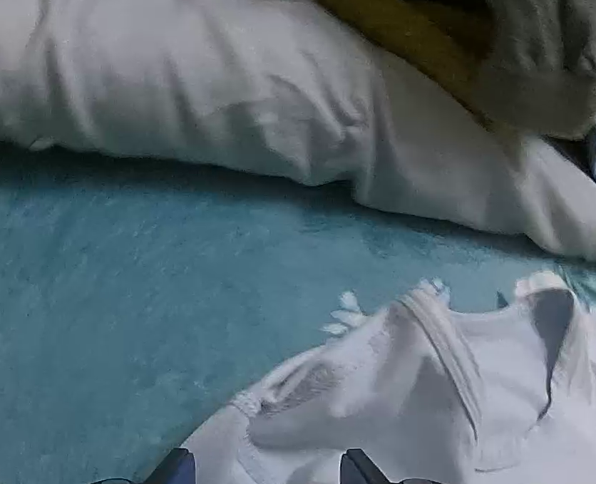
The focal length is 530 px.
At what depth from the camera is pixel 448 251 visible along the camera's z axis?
1.018 feet

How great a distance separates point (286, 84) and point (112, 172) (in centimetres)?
8.9

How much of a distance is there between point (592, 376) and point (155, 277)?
27.0 centimetres

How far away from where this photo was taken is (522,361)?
0.278m

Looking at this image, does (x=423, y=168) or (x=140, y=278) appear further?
(x=423, y=168)

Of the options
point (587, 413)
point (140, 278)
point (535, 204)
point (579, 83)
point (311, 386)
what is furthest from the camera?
point (535, 204)

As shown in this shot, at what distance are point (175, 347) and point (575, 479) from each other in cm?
22.2

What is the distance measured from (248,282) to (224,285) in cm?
1.2

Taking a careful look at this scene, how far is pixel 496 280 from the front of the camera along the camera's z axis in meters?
0.316

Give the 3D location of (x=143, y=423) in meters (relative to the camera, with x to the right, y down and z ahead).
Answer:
(-0.054, 0.062, 0.173)

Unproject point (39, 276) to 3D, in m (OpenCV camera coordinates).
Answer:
(-0.100, 0.011, 0.190)

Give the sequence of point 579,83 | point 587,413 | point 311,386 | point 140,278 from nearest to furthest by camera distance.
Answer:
point 311,386
point 140,278
point 579,83
point 587,413

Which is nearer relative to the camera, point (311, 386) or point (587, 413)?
point (311, 386)

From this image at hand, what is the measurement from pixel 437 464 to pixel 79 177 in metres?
0.192

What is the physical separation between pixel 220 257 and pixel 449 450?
0.126 meters

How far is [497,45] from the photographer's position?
0.233m

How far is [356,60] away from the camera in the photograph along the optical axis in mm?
258

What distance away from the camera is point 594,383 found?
295 millimetres

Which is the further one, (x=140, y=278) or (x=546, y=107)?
(x=546, y=107)

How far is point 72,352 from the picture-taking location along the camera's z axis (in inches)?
7.00

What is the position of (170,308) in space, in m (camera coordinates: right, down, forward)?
(-0.051, 0.026, 0.207)

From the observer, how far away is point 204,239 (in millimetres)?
236

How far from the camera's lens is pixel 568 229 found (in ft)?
1.114
